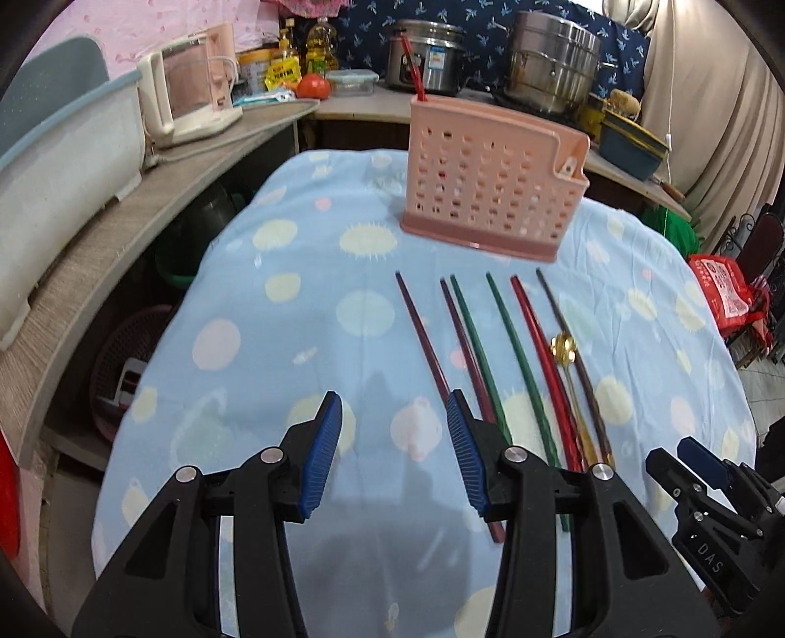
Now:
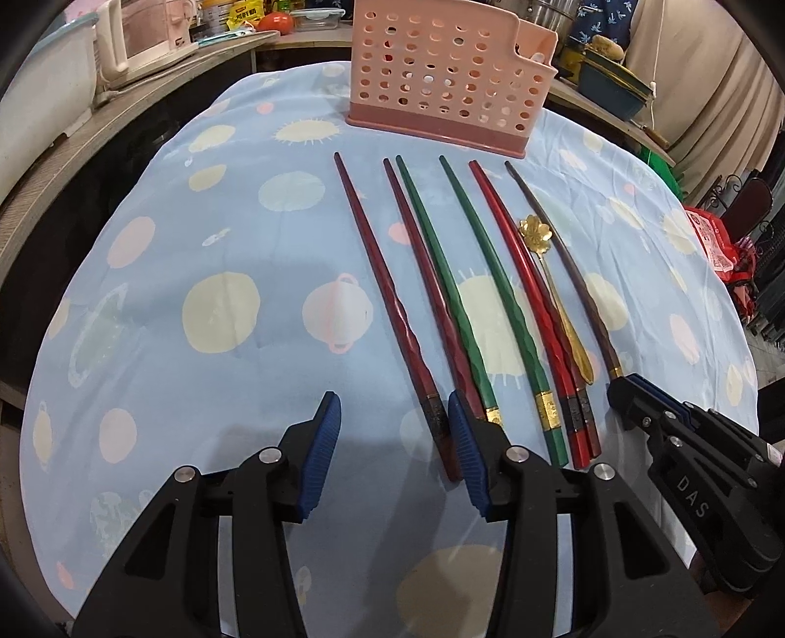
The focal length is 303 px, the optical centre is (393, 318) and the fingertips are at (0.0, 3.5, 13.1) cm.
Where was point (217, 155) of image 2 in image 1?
[286, 260]
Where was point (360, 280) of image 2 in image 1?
[431, 402]
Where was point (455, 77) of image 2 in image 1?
[500, 194]
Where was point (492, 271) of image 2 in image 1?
[528, 387]
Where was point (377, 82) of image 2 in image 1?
[431, 195]
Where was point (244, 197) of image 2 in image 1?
[323, 314]
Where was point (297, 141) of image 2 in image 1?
[362, 255]
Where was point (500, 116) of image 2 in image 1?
[538, 228]
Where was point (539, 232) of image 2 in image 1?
[566, 348]
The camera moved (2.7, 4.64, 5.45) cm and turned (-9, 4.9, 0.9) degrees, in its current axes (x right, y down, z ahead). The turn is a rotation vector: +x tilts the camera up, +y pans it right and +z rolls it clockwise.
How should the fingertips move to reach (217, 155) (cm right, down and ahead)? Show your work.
In image 1: (286, 260)
Lens distortion: too large to triangulate
Depth ≈ 21.0 cm
Right of the camera ≈ -15.9 cm
Down from the camera ≈ -14.7 cm
Offset = (right, down, depth) - fingertips = (-15.9, -14.7, 21.0) - (0.0, 3.5, 13.1) = (-15.9, -18.2, 7.9) cm
Between the fingers? no
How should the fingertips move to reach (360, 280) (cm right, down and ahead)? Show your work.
In image 1: (431, 402)
Lens distortion: small
Without the rotation = (431, 402) rotated by (9, -4.9, -0.9) degrees = (405, 352)
Disparity in y = 352 - 280 = 72 px
Pixels from centre = 352 - 318 = 34 px
Depth = (focal length × move down - pixels from centre × move ahead) / disparity = (303 × 4.64 - 34 × 5.45) / 72 = (1405.92 - 185.3) / 72 = 1220.62 / 72 = 17.0 cm
Right of the camera = (x - centre x) × depth / focal length = (360 - 393) × 17.0 / 303 = -1.9 cm
Down from the camera = (y - centre y) × depth / focal length = (280 - 318) × 17.0 / 303 = -2.1 cm
Offset = (right, down, depth) - fingertips = (-1.9, -2.1, 17.0) - (0.0, 3.5, 13.1) = (-1.9, -5.6, 3.9) cm
Between the fingers? no
